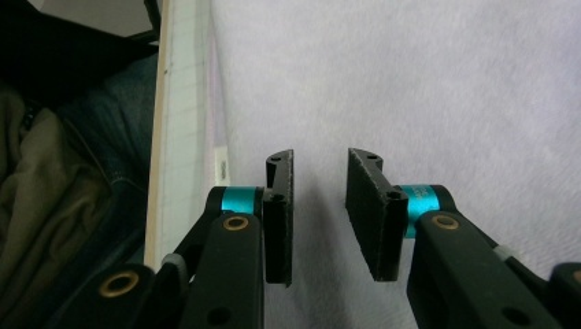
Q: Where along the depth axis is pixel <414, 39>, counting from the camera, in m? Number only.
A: 0.170
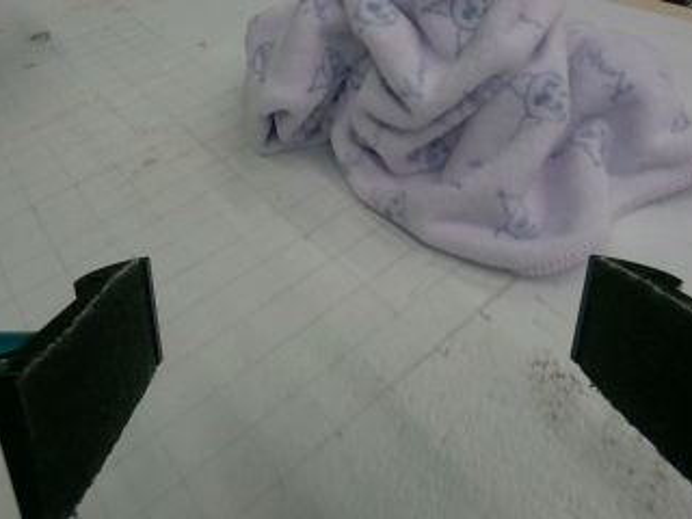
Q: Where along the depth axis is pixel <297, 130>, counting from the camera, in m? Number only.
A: 0.245
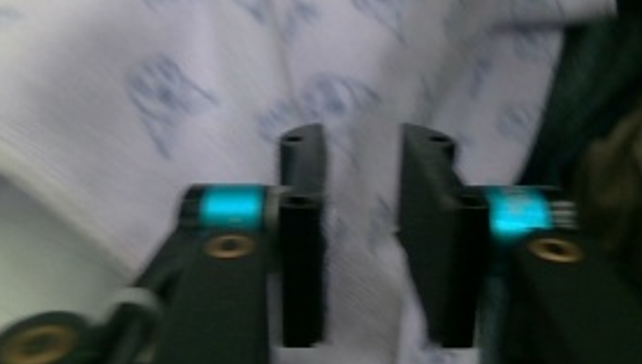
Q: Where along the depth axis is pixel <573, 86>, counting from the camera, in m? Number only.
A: 0.295
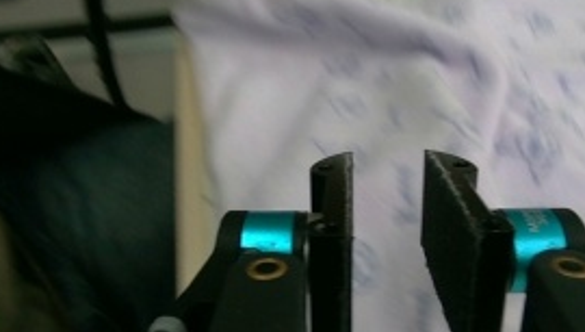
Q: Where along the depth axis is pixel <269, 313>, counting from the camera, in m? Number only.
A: 0.062
